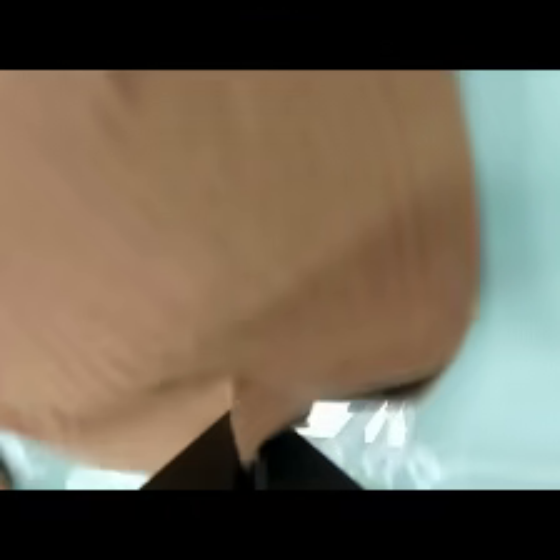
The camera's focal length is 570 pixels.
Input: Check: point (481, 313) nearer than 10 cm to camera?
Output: Nope
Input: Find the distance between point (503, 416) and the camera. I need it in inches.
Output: Approximately 6.7 in
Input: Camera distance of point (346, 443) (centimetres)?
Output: Approximately 21.6 cm
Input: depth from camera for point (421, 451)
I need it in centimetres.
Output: Approximately 19.5 cm
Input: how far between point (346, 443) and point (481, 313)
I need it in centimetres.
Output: Approximately 8.0 cm
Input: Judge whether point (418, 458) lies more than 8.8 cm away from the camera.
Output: Yep
